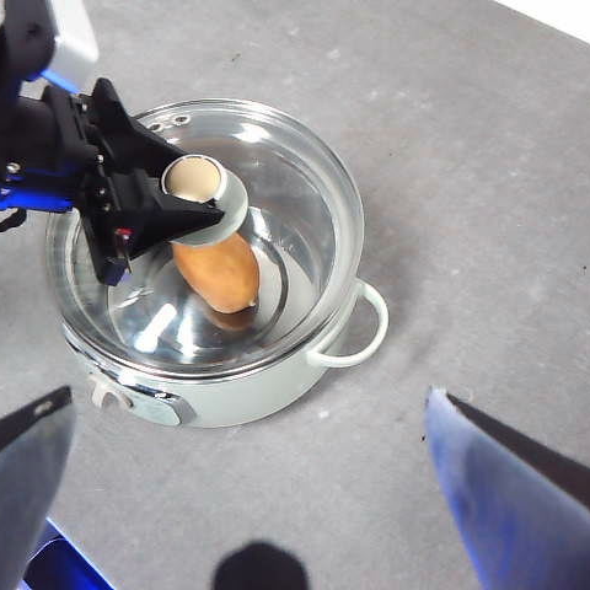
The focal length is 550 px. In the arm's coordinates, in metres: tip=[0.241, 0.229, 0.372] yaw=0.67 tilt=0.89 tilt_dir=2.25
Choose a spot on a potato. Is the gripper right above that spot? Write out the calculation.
Potato: pixel (221, 271)
Going straight down, the gripper lands at: (250, 546)
Gap right in the image: about -0.025 m
Gap up in the image: about 0.189 m
Image right, in the arm's axes = (cos(yaw), sin(yaw)) = (cos(0.67), sin(0.67)) = (0.784, 0.621)
Image up, in the arm's axes = (-sin(yaw), cos(yaw)) = (-0.621, 0.784)
Move = gap right * image right + gap up * image up = -0.025 * (0.784, 0.621) + 0.189 * (-0.621, 0.784) = (-0.137, 0.133) m
Goal = tip + move = (0.241, 0.229) + (-0.137, 0.133) = (0.104, 0.362) m
Length of the move = sqrt((-0.137)^2 + 0.133^2) = 0.191 m
Lined up (within 0.02 m)? 0.191 >= 0.02, so no
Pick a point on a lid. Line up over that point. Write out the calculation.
Lid: pixel (148, 322)
Going straight down, the gripper lands at: (250, 546)
Gap right in the image: about -0.095 m
Gap up in the image: about 0.183 m
Image right, in the arm's axes = (cos(yaw), sin(yaw)) = (cos(0.67), sin(0.67)) = (0.784, 0.621)
Image up, in the arm's axes = (-sin(yaw), cos(yaw)) = (-0.621, 0.784)
Move = gap right * image right + gap up * image up = -0.095 * (0.784, 0.621) + 0.183 * (-0.621, 0.784) = (-0.188, 0.084) m
Goal = tip + move = (0.241, 0.229) + (-0.188, 0.084) = (0.053, 0.313) m
Length of the move = sqrt((-0.188)^2 + 0.084^2) = 0.206 m
Already lined up (within 0.02 m)? 0.206 >= 0.02, so no
